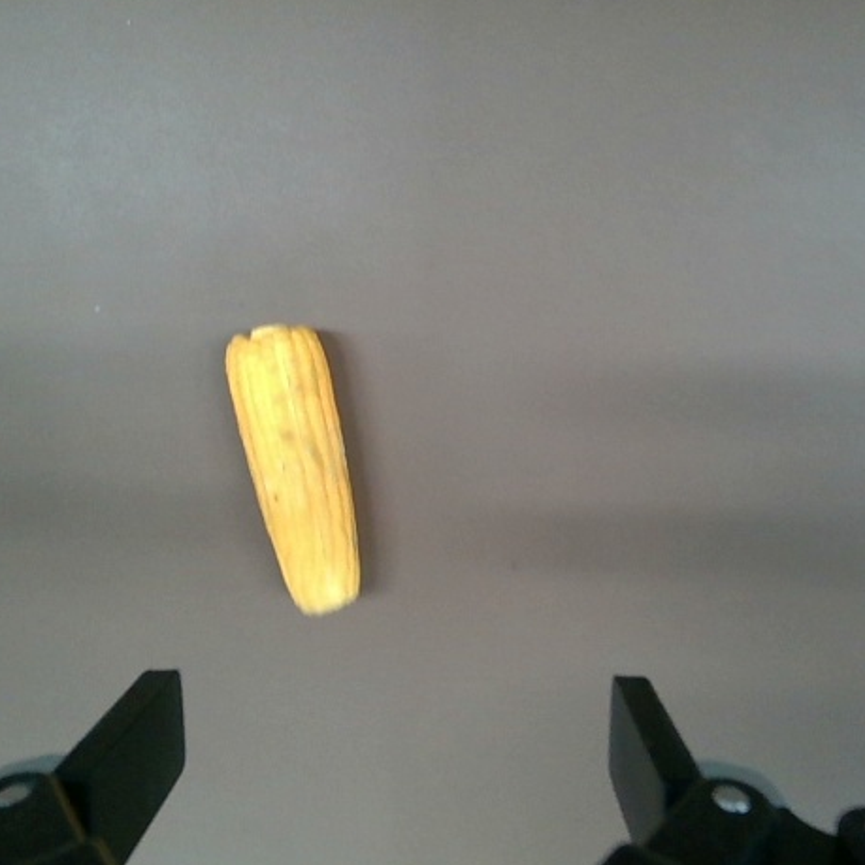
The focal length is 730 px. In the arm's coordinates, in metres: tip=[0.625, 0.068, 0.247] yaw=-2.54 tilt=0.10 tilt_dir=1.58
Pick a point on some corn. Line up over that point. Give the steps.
Corn: at (277, 368)
Going straight down, the gripper lands at: (452, 444)
Gap right in the picture ~ -0.083 m
Gap up in the picture ~ 0.049 m
Picture right, in the arm's axes = (cos(yaw), sin(yaw)) = (cos(-2.54), sin(-2.54)) = (-0.824, -0.566)
Picture up, in the arm's axes = (-sin(yaw), cos(yaw)) = (0.566, -0.824)
Move = gap right * picture right + gap up * picture up = -0.083 * (-0.824, -0.566) + 0.049 * (0.566, -0.824) = (0.096, 0.007) m
New position = tip + move = (0.625, 0.068) + (0.096, 0.007) = (0.721, 0.075) m
Distance to move = sqrt(0.096**2 + 0.007**2) = 0.096 m
Lined up already (within 0.02 m)? 0.096 >= 0.02, so no
